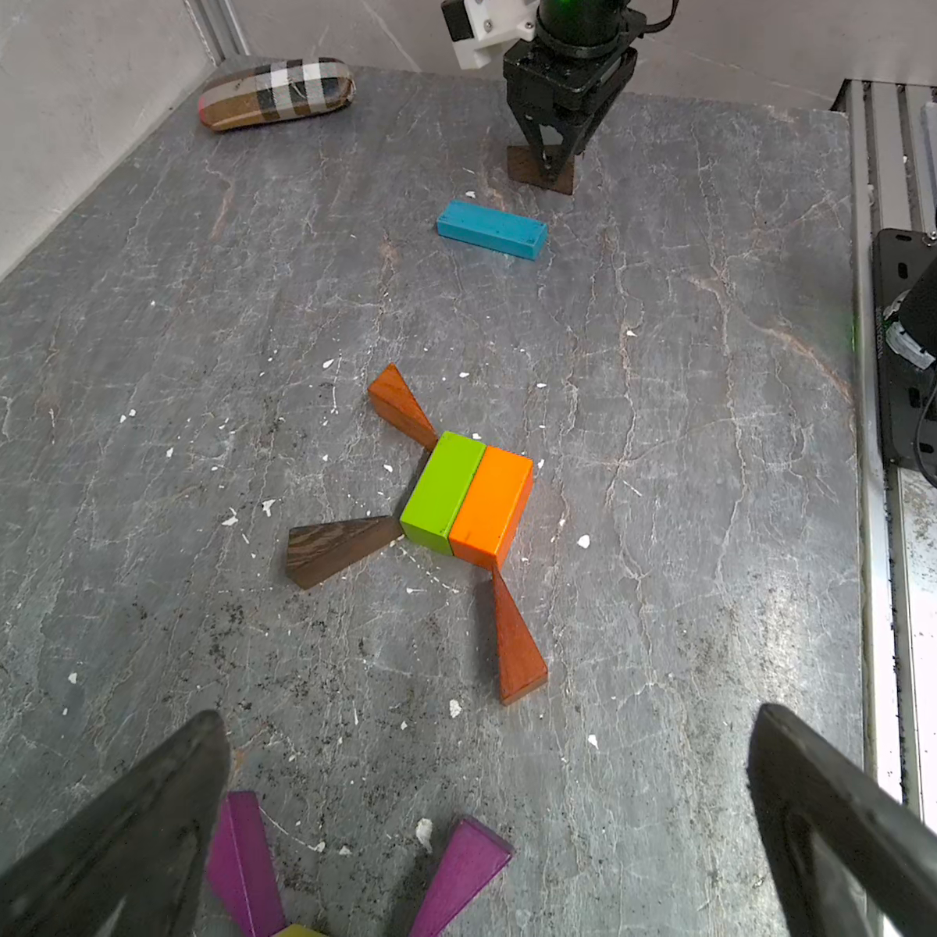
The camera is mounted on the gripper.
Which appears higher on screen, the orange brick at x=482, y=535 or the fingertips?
The orange brick at x=482, y=535.
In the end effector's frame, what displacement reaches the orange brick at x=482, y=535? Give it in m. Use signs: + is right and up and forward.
(-0.004, -0.082, 0.174)
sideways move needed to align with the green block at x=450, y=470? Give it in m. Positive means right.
-0.022
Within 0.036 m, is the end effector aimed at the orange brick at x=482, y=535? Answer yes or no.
No.
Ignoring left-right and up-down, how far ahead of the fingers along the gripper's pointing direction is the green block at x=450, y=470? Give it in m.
0.207
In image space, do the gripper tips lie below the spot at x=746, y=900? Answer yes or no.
No.
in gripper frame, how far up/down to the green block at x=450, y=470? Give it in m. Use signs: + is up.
-0.063
